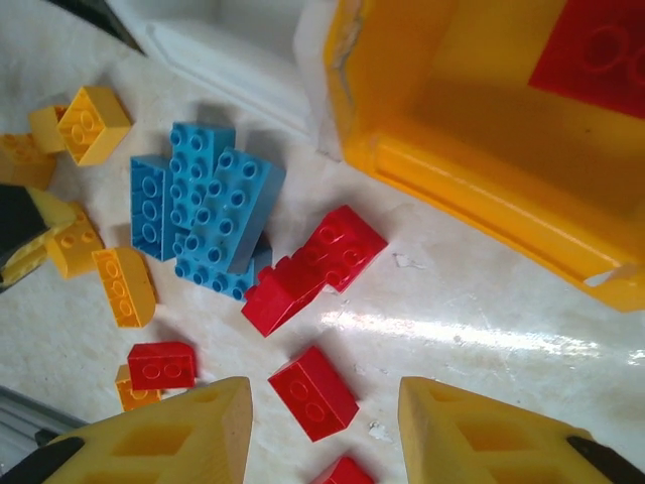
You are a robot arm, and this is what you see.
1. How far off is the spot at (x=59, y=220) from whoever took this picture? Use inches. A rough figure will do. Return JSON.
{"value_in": 12}
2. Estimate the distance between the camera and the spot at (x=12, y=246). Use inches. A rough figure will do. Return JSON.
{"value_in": 10}
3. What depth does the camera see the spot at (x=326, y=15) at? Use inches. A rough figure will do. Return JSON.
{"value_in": 4}
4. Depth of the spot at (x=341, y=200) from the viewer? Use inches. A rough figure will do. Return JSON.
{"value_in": 8}
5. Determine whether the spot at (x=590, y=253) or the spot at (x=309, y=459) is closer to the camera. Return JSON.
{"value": "spot at (x=590, y=253)"}
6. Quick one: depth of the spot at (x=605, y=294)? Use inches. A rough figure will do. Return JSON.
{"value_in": 5}
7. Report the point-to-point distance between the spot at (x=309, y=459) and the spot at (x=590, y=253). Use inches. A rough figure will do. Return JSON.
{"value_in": 9}
